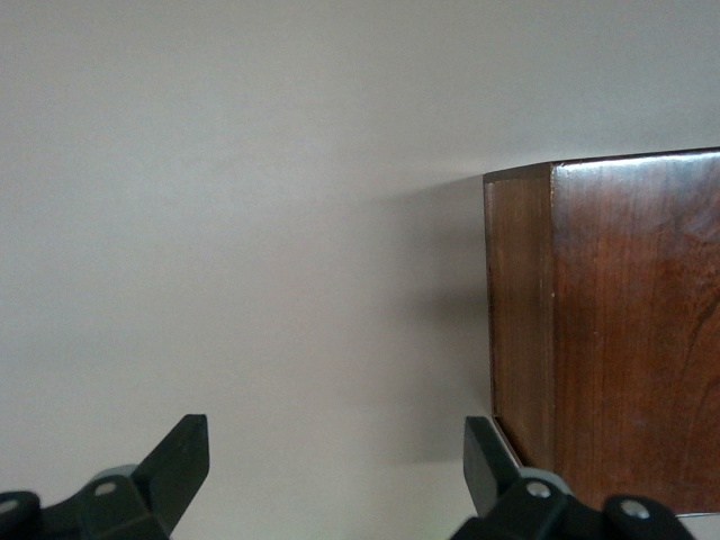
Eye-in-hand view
How far off is the box at <608, 325> from whoever took this picture?
(1) 15.1 inches
(2) 55.1 inches
(3) 28.8 inches
Answer:
(1)
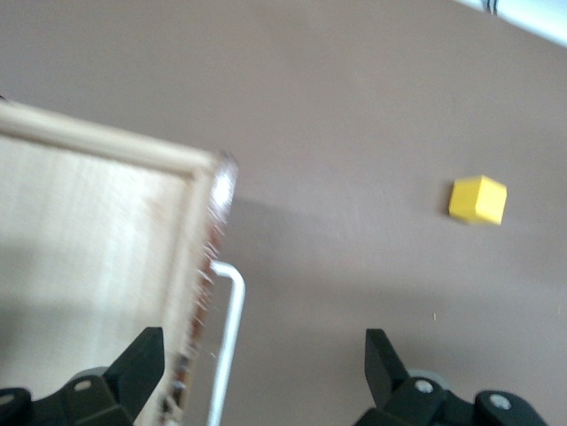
How far off is the white handle at <230, 329> from whoever took this picture?
(1) 9.3 inches
(2) 16.2 inches
Answer:
(2)
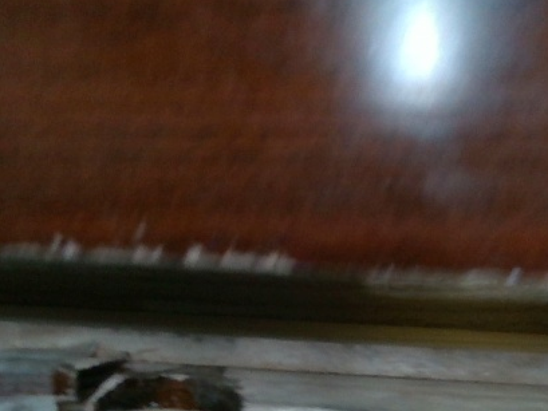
How far off is point <251, 388> from whoever took this picture?
(1) 3.4 inches
(2) 5.7 inches
(3) 2.0 inches
(4) 9.7 inches
Answer:
(1)
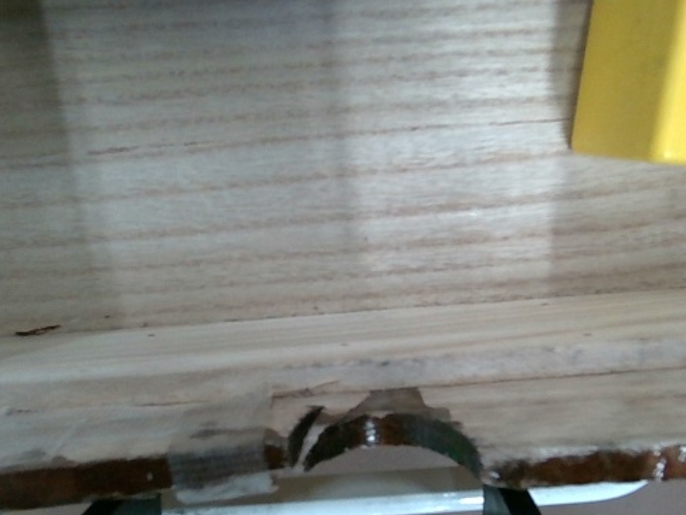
How far off is the white handle at <394, 505> from whoever took this picture?
(1) 22.4 inches
(2) 3.9 inches
(3) 7.0 inches
(4) 12.5 inches
Answer:
(3)
